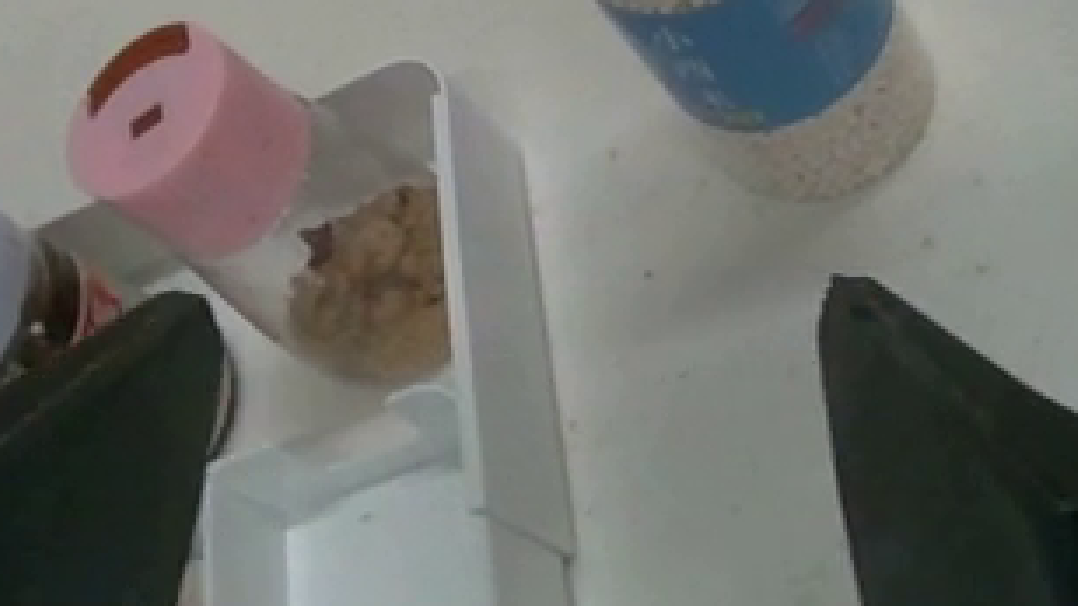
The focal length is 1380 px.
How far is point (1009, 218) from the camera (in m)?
0.322
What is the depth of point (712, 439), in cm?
33.0
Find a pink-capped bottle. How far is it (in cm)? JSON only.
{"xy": [302, 215], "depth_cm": 32.7}
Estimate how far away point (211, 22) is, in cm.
50.3
